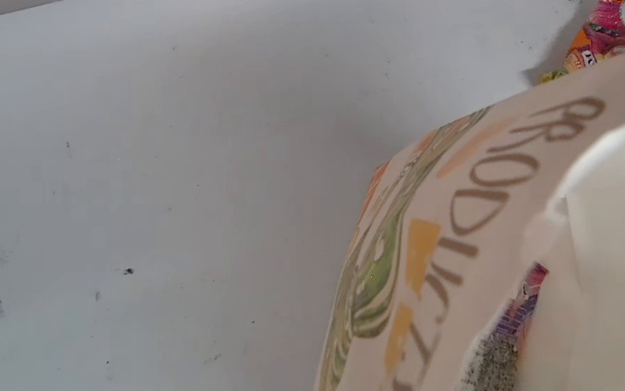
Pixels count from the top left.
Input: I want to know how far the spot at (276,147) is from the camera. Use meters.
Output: The camera is 0.396m from the spot at (276,147).
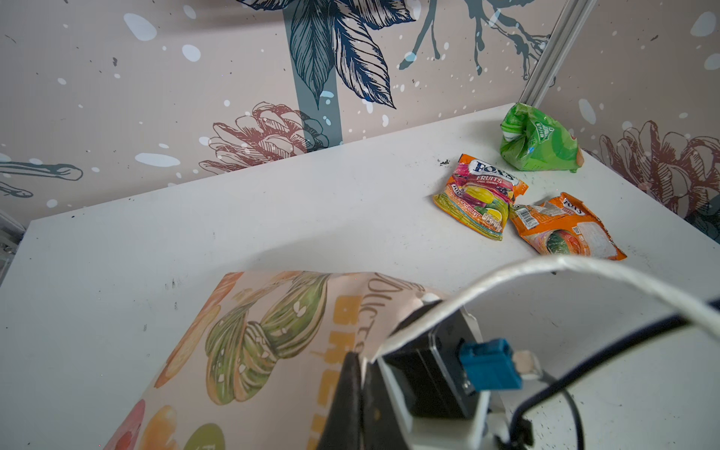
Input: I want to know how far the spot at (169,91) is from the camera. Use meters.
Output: The camera is 0.417m from the spot at (169,91).
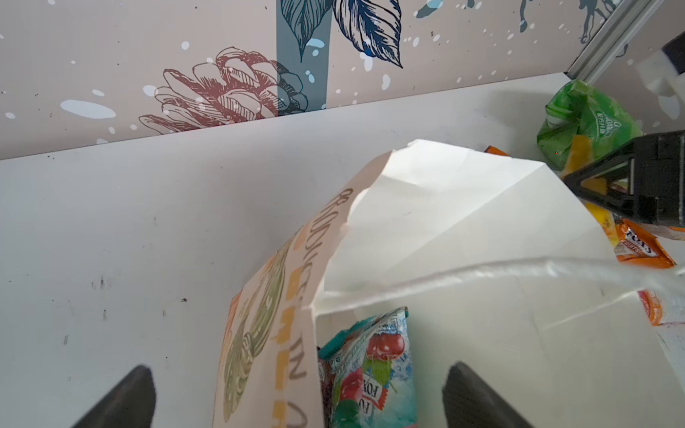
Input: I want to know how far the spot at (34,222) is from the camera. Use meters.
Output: The camera is 0.371m from the spot at (34,222).
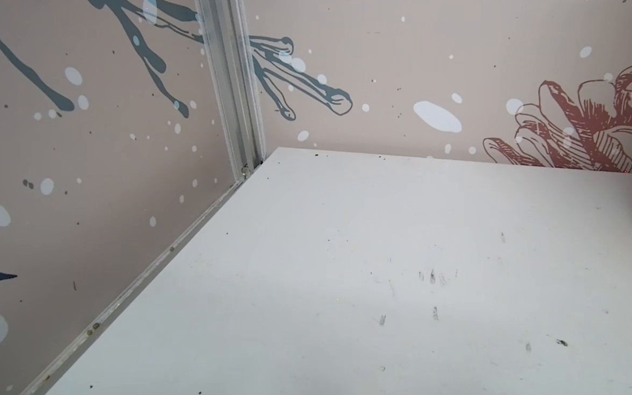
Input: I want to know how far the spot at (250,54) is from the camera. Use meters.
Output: The camera is 0.507m from the spot at (250,54).
